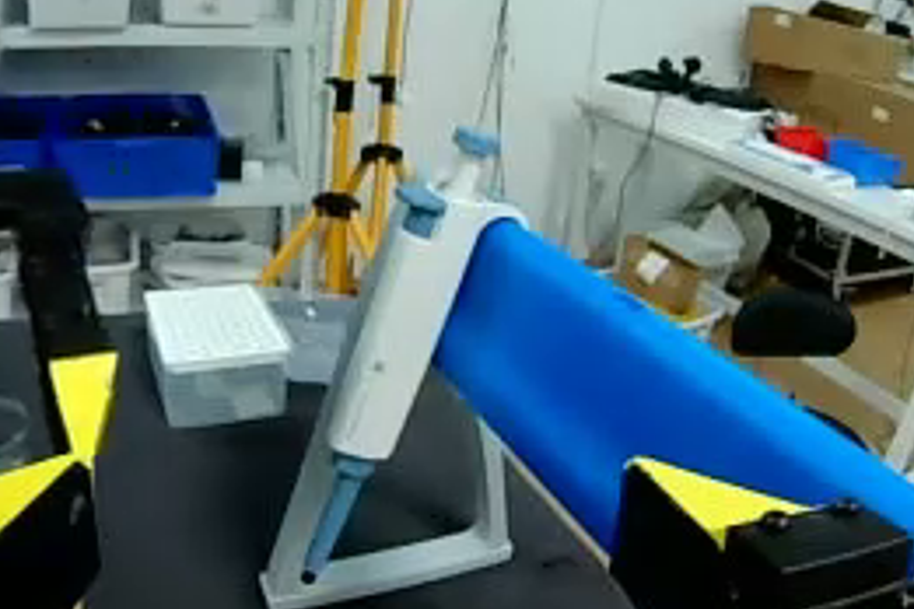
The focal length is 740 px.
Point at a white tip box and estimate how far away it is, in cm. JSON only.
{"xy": [215, 348], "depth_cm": 57.5}
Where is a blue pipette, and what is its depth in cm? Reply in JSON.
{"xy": [390, 344], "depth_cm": 29.0}
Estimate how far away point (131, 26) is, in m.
1.667
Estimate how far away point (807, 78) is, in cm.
276.0
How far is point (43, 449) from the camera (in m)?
0.522
